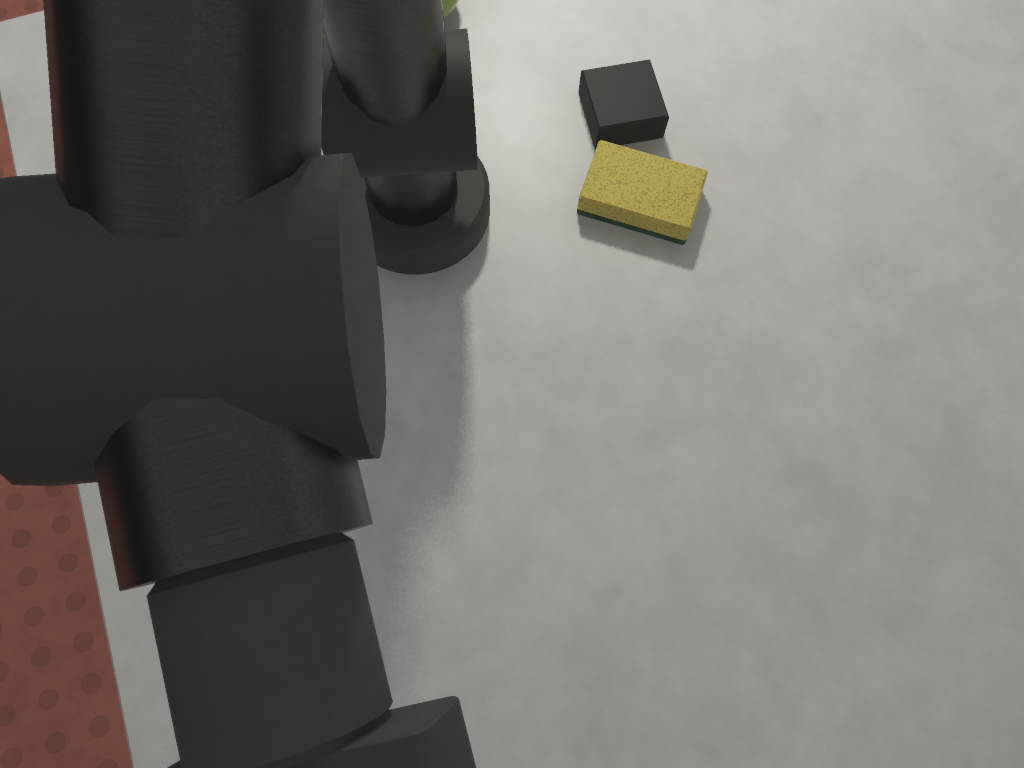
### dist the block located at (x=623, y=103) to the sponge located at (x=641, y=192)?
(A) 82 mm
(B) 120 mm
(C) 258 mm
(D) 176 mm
A

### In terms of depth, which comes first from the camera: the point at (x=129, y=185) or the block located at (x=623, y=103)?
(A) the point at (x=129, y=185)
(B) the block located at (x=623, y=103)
A

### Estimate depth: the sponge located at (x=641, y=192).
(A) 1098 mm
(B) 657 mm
B

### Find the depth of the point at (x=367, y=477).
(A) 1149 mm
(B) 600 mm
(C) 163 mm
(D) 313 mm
B

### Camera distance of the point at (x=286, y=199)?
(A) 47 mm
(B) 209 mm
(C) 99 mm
B

